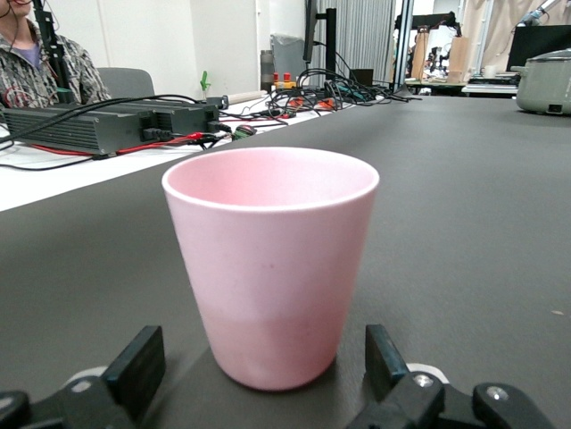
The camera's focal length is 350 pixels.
[request] I wonder if the dark tabletop at (482, 206) is further away from the camera than the point at (105, 311).
[reply] yes
[request] The point at (121, 237) is how far from the camera (centimetres)? A rough figure will do.
[reply] 26
[request] is the point at (440, 87) nearer to camera compared to the point at (65, 354)
[reply] no
